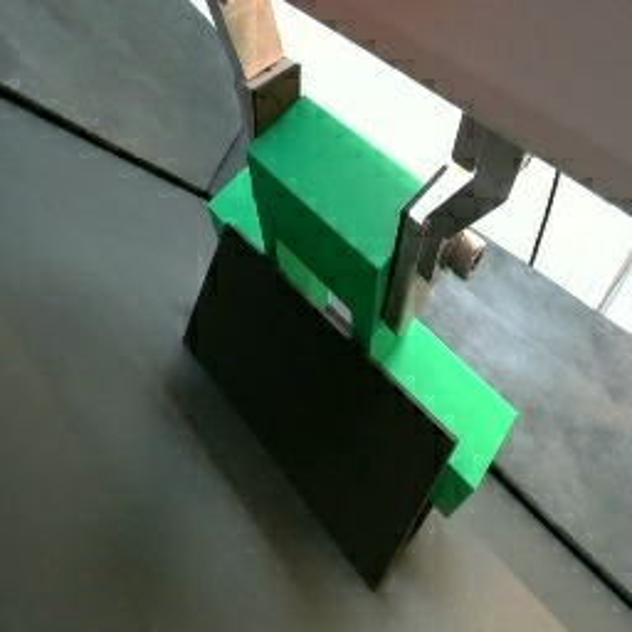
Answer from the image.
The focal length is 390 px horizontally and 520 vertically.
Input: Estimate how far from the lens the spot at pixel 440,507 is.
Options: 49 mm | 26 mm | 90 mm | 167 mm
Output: 167 mm
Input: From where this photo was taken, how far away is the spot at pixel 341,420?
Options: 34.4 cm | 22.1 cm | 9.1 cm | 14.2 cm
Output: 14.2 cm
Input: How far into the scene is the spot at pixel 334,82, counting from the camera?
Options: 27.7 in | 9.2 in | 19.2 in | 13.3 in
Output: 27.7 in
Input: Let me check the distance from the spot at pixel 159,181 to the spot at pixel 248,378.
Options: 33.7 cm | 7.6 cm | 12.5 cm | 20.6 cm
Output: 33.7 cm
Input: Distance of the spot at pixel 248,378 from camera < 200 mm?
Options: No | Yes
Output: Yes
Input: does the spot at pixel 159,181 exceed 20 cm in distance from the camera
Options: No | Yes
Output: Yes
